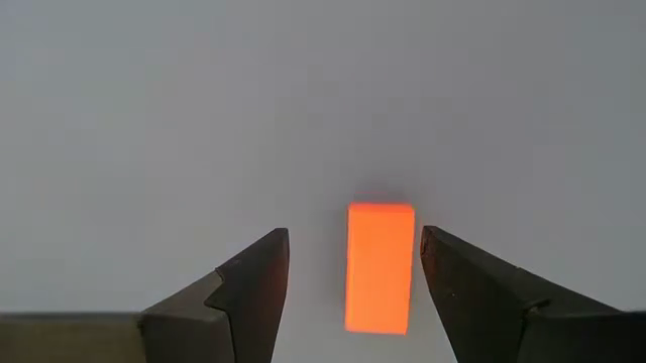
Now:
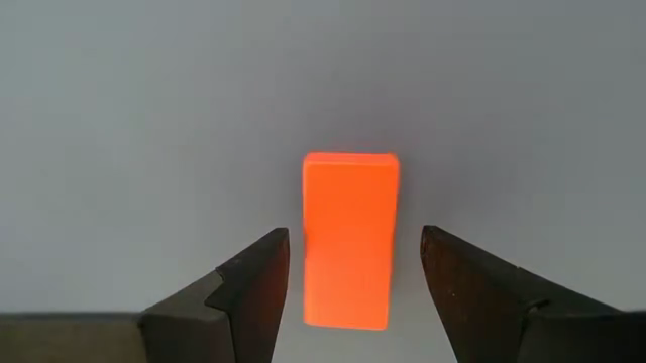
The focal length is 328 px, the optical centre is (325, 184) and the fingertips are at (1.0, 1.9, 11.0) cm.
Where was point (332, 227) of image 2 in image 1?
[370, 255]
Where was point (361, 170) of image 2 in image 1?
[391, 216]
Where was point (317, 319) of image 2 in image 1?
[353, 325]
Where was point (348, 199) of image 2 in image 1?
[381, 235]
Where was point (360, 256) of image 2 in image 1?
[390, 276]
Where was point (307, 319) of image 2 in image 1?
[347, 326]
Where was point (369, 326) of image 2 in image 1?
[393, 330]
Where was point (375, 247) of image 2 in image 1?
[401, 270]
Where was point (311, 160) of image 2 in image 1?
[353, 207]
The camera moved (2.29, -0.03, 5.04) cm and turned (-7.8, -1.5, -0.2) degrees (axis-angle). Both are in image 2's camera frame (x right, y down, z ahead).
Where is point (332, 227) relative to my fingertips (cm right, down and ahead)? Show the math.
Same point in image 1: (370, 255)
Lens distortion: small
With the camera's turn undone = (370, 255) rotated by (7.8, 1.5, 0.2) degrees = (378, 210)
Disparity in x = 378 - 332 = 46 px
Pixels from centre = 378 - 325 = 53 px
Depth = (focal length × move right - pixels from centre × move ahead) / disparity = (328 × 2.29 - 53 × 5.04) / 46 = (751.12 - 267.12) / 46 = 484 / 46 = 10.5 cm
Right of the camera = (x - centre x) × depth / focal length = (332 - 325) × 10.5 / 328 = 0.2 cm
Down from the camera = (y - centre y) × depth / focal length = (227 - 184) × 10.5 / 328 = 1.4 cm
Offset = (right, down, depth) - fingertips = (0.2, 1.4, 10.5) - (1.0, 1.9, 11.0) = (-0.8, -0.5, -0.5) cm
Between the fingers? yes
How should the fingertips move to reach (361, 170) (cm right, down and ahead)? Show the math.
Same point in image 1: (391, 216)
Lens distortion: small
With the camera's turn undone = (391, 216) rotated by (7.8, 1.5, 0.2) degrees = (400, 172)
Disparity in x = 400 - 361 = 39 px
Pixels from centre = 400 - 325 = 75 px
Depth = (focal length × move right - pixels from centre × move ahead) / disparity = (328 × 2.29 - 75 × 5.04) / 39 = (751.12 - 378) / 39 = 373.12 / 39 = 9.6 cm
Right of the camera = (x - centre x) × depth / focal length = (361 - 325) × 9.6 / 328 = 1.1 cm
Down from the camera = (y - centre y) × depth / focal length = (170 - 184) × 9.6 / 328 = -0.4 cm
Offset = (right, down, depth) - fingertips = (1.1, -0.4, 9.6) - (1.0, 1.9, 11.0) = (0.1, -2.3, -1.4) cm
Between the fingers? no
